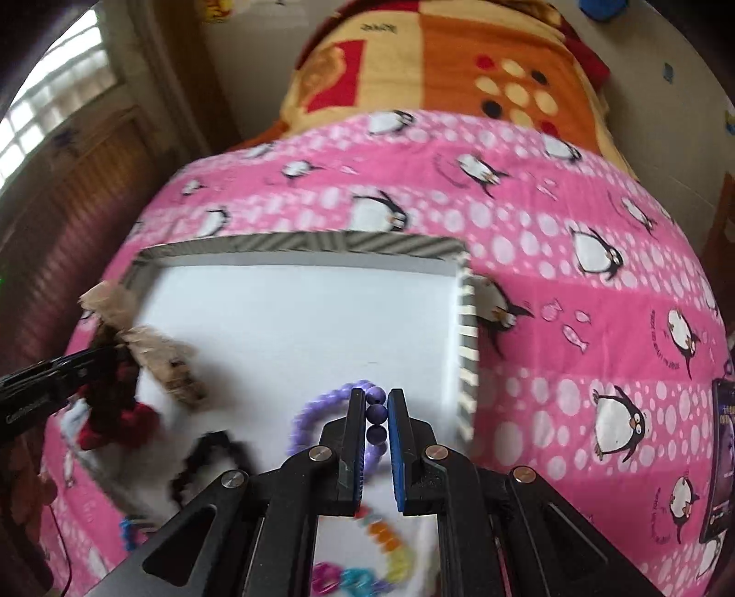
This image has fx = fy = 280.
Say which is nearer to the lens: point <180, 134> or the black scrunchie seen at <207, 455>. black scrunchie seen at <207, 455>
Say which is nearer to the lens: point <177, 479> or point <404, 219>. point <177, 479>
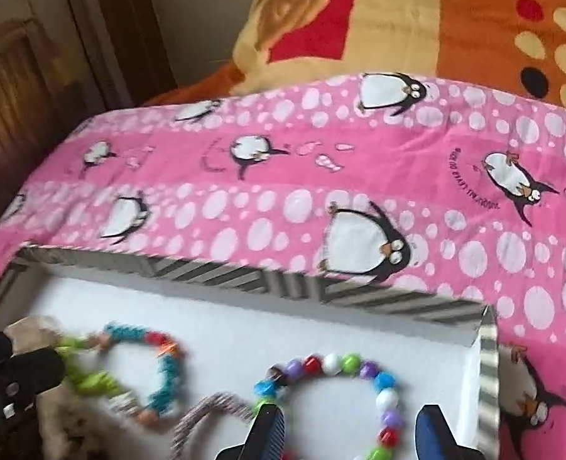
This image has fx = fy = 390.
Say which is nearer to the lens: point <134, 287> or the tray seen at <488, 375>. tray seen at <488, 375>
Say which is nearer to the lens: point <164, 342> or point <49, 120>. point <164, 342>
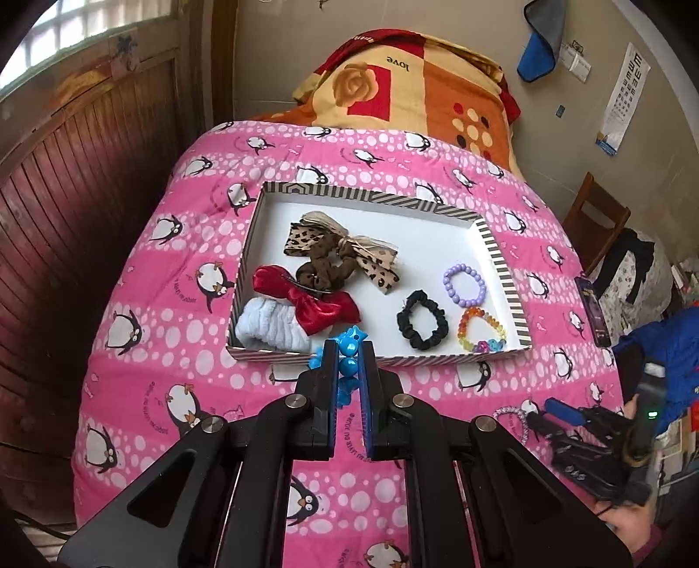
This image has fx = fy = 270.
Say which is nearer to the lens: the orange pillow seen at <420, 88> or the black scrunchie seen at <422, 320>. black scrunchie
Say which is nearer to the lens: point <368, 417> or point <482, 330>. point <368, 417>
